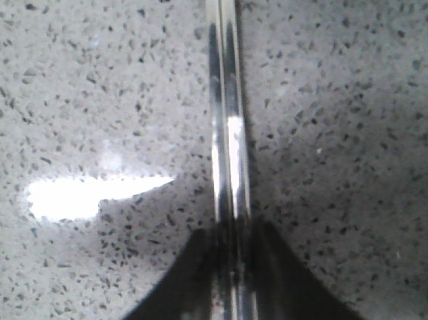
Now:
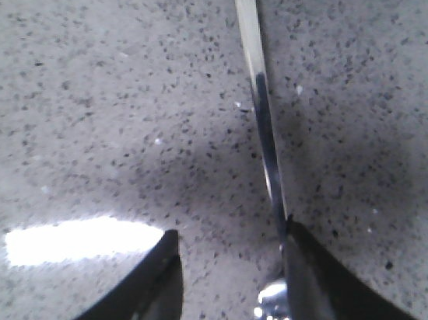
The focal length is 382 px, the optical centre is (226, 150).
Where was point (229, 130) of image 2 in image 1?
[419, 115]
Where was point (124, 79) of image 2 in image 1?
[281, 31]
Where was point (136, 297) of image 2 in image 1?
on the gripper
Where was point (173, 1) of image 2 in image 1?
out of view
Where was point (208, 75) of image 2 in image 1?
[402, 34]
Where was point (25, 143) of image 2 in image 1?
[139, 107]
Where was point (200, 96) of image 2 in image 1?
[385, 63]
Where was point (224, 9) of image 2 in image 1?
out of view
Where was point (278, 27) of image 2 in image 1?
out of view
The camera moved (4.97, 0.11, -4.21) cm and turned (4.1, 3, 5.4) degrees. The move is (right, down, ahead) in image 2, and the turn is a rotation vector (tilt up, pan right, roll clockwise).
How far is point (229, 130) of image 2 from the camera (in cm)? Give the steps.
In image 1: (419, 115)
Lens distortion: small
Corrected for the turn = (419, 115) rotated by (-4.1, -3, -5.4) degrees = (391, 126)
Parallax in x = 391 − 229 = 162 px
Pixels from centre = 391 − 226 = 165 px
Depth = (focal length × move right − pixels from centre × move ahead) / parallax = (382 × 4.97 − 165 × (-4.21)) / 162 = (1898.54 − (-694.65)) / 162 = 2593.19 / 162 = 16.0 cm
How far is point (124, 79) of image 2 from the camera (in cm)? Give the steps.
In image 1: (281, 31)
Lens distortion: small
Corrected for the turn = (281, 31) rotated by (-4.1, -3, -5.4) degrees = (250, 57)
Parallax in x = 250 − 124 = 126 px
Pixels from centre = 250 − 226 = 24 px
Depth = (focal length × move right − pixels from centre × move ahead) / parallax = (382 × 4.97 − 24 × (-4.21)) / 126 = (1898.54 − (-101.04)) / 126 = 1999.58 / 126 = 15.9 cm
